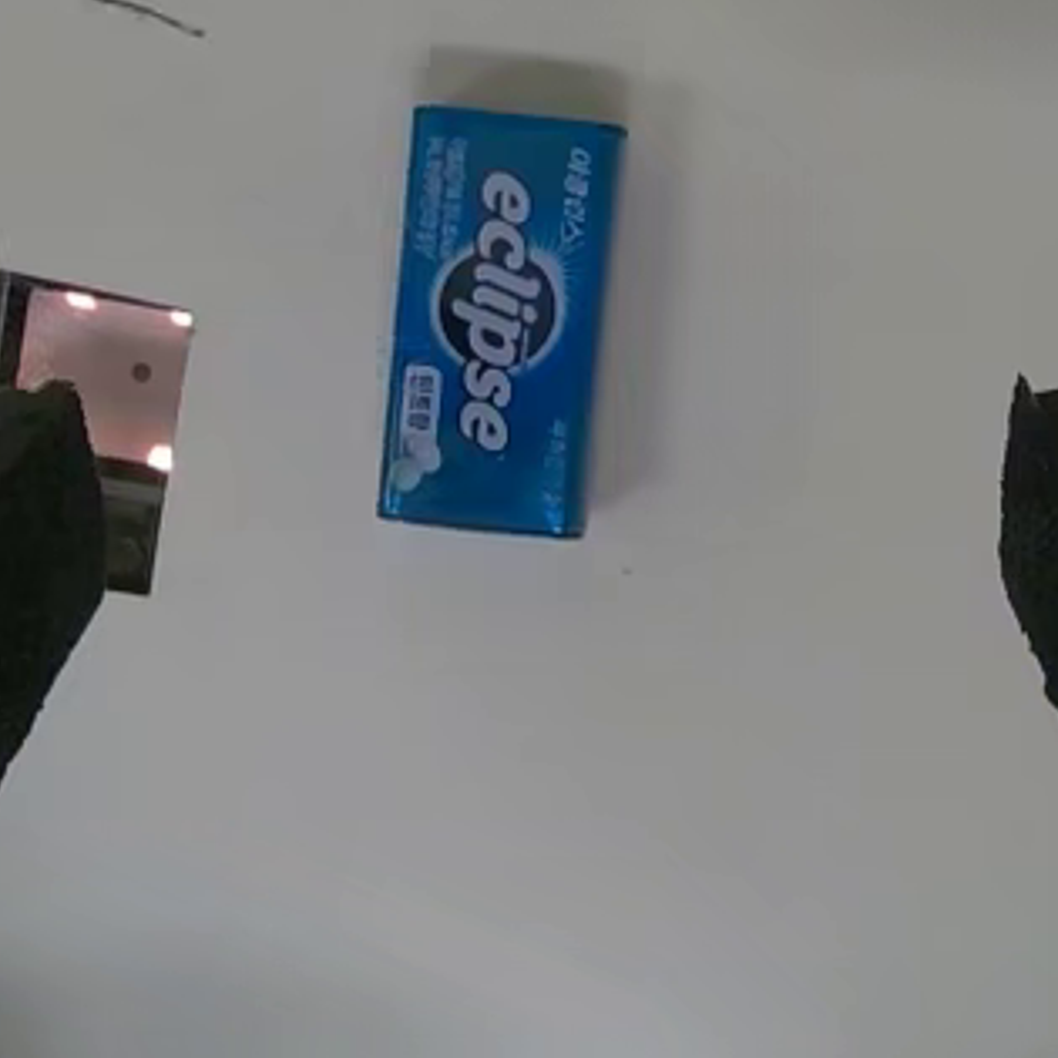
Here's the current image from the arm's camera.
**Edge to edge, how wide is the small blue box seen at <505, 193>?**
3.7 cm

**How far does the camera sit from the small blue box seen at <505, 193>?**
23.8 cm

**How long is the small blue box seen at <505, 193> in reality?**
7.5 cm

